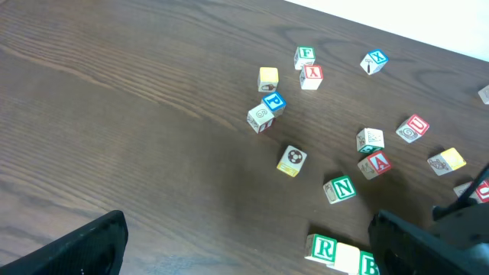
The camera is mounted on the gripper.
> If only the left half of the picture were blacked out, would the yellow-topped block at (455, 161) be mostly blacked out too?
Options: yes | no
no
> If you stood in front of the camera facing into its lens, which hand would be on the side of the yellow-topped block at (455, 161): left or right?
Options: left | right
left
